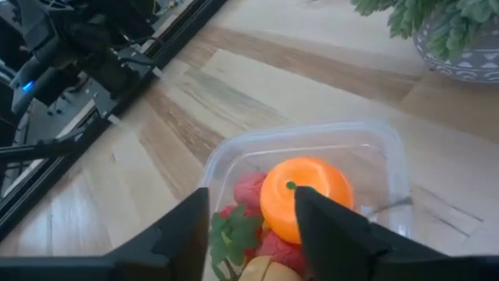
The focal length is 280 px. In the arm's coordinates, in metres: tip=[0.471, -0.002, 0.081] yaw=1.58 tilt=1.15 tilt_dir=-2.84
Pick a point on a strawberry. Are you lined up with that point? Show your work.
Strawberry: pixel (285, 252)
Spot straight below the gripper: (326, 266)
Gap right in the picture: about -0.014 m
Gap up in the picture: about 0.002 m
Picture right, in the arm's axes = (cos(yaw), sin(yaw)) = (cos(1.58), sin(1.58)) = (-0.009, 1.000)
Picture up, in the arm's axes = (-sin(yaw), cos(yaw)) = (-1.000, -0.009)
Move = gap right * picture right + gap up * picture up = -0.014 * (-0.009, 1.000) + 0.002 * (-1.000, -0.009) = (-0.002, -0.014) m
Goal = tip + move = (0.471, -0.002) + (-0.002, -0.014) = (0.469, -0.016) m
Distance to move = sqrt((-0.002)^2 + (-0.014)^2) = 0.014 m
Lined up (within 0.02 m)? 0.014 < 0.02, so yes
